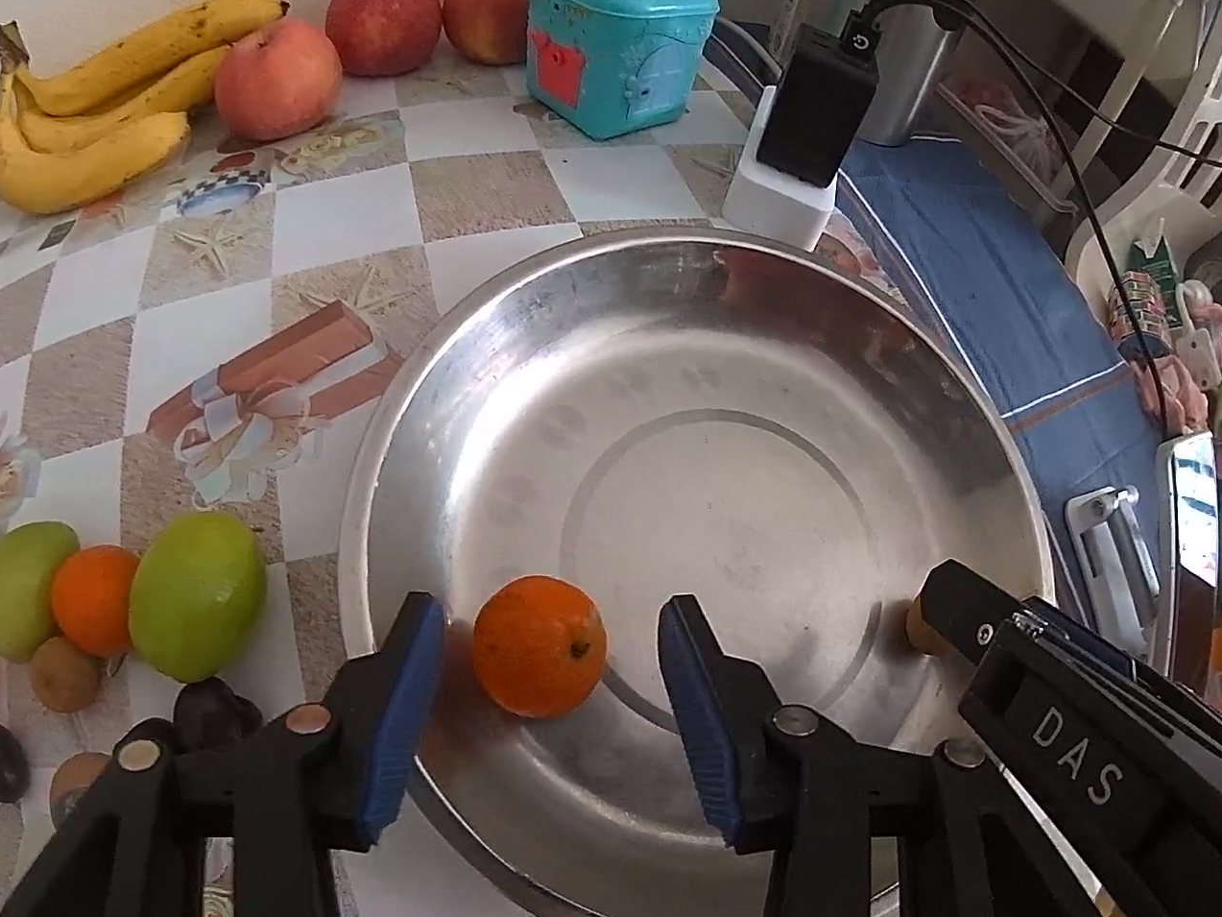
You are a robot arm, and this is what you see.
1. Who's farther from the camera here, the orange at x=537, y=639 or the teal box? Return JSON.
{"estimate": "teal box"}
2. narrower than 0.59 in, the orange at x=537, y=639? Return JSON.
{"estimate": false}
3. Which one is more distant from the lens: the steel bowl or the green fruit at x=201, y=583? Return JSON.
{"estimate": "steel bowl"}
